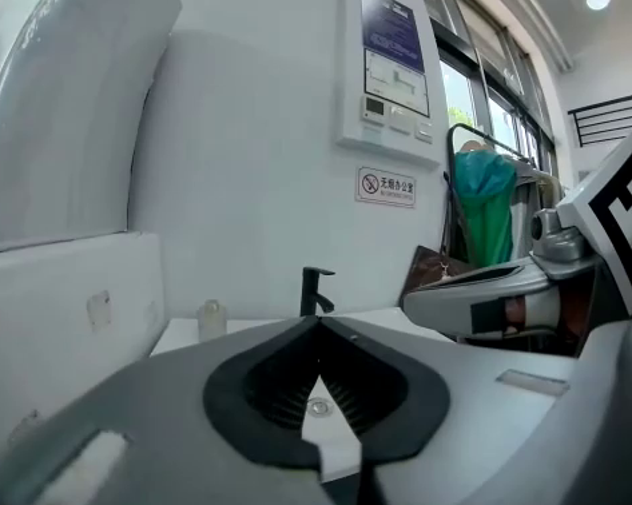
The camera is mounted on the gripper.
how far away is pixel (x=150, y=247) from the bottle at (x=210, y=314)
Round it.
approximately 21 cm
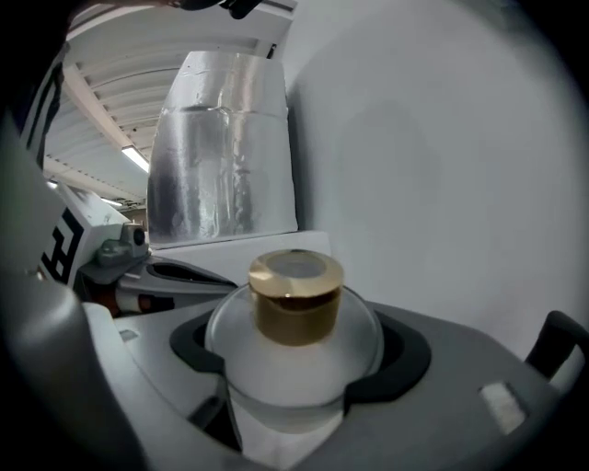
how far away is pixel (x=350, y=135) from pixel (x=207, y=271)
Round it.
approximately 35 cm
